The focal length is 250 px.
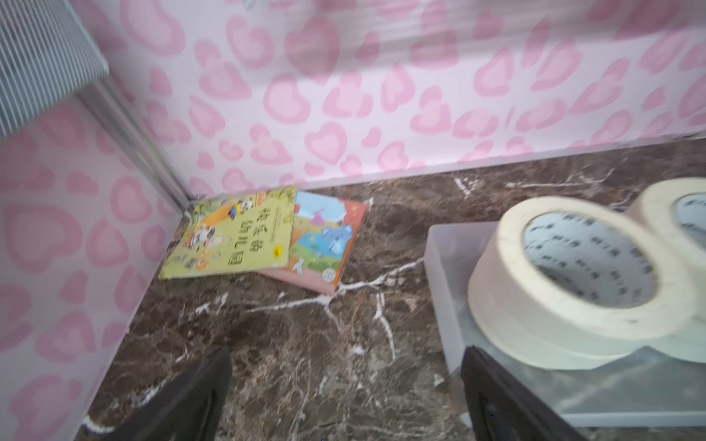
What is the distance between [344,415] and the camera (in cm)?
22.8

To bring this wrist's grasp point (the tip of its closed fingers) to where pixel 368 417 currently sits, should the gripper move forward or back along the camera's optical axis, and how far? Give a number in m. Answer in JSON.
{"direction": "forward", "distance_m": 0.130}

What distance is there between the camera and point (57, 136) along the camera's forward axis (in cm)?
29.1

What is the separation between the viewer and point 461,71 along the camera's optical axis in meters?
0.35

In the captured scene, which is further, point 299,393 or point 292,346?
point 292,346

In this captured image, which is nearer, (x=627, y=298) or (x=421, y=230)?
(x=627, y=298)

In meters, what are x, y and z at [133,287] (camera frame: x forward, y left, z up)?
(0.369, 0.318, -0.096)

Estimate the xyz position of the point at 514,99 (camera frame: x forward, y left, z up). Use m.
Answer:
(0.375, -0.256, 0.171)

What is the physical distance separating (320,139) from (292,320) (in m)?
0.27

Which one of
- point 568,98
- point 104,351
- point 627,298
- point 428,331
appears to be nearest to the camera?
point 627,298

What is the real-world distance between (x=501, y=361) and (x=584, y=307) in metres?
0.11

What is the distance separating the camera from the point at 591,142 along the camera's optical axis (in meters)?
0.43

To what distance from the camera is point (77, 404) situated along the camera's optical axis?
0.906ft

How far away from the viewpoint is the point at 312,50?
1.091 feet

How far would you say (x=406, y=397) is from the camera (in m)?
0.23

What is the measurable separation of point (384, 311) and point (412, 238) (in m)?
0.11

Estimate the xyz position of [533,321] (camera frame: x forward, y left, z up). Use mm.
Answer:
(178, -135, -69)

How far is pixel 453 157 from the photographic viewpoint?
43.9 centimetres

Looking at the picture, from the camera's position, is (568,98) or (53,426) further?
(568,98)

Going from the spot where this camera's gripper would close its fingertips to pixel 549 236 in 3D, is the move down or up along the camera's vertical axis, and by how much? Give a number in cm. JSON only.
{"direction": "up", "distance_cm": 3.5}

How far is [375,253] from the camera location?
33.4 cm

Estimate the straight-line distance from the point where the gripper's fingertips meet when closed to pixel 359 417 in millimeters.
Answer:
177

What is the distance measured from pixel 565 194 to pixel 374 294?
31.6cm

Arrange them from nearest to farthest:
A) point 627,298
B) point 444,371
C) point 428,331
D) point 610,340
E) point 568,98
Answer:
point 610,340, point 627,298, point 444,371, point 428,331, point 568,98

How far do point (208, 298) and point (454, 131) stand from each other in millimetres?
433

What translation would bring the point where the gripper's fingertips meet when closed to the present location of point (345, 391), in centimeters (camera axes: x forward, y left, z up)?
(14.4, 0.1, -10.6)

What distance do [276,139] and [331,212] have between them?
0.15 meters
